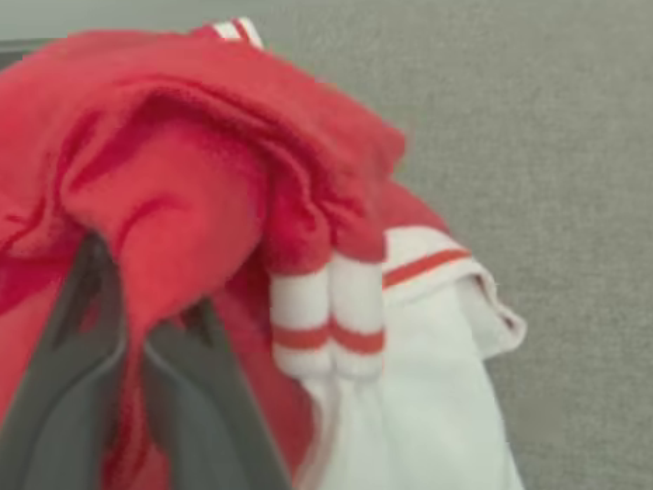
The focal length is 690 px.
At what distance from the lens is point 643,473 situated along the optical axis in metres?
0.266

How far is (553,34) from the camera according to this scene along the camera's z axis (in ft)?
1.210

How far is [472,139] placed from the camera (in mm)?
335

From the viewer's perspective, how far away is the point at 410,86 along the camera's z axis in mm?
357

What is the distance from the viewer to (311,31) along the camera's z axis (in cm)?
38.9

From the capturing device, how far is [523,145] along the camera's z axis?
33.2cm
